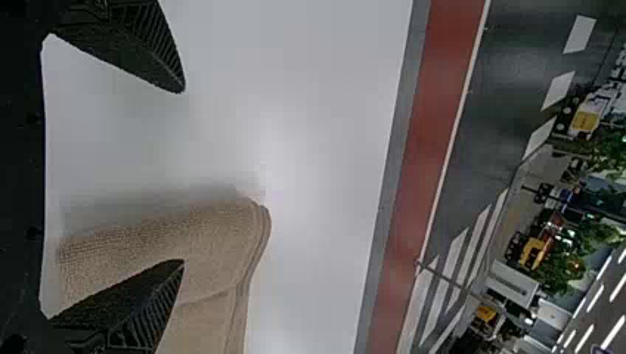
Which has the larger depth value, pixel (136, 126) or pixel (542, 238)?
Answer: pixel (542, 238)
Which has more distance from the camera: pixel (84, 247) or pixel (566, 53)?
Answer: pixel (566, 53)
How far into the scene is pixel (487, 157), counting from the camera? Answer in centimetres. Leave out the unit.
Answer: 407
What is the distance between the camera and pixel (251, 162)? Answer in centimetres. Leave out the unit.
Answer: 34
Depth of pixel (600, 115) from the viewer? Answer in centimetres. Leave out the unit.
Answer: 694
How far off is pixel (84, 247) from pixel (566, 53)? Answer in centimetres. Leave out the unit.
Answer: 696
